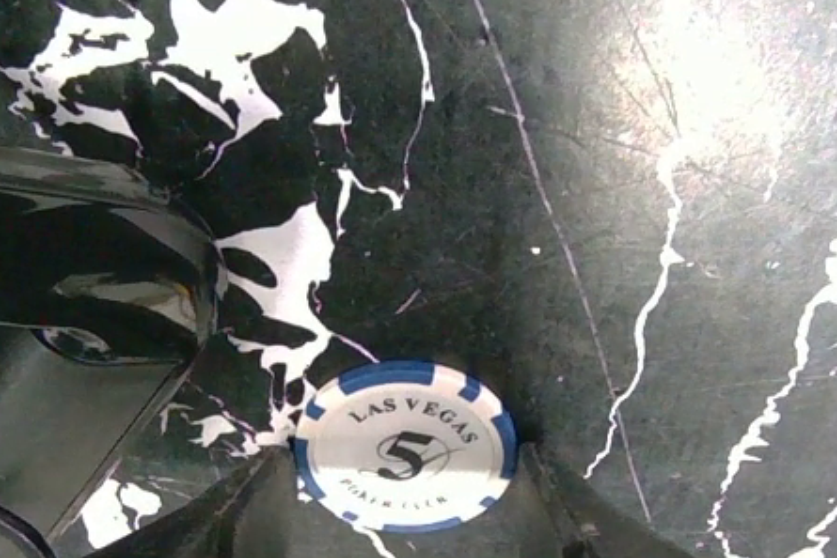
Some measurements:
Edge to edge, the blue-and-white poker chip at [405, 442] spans 4.0 centimetres.
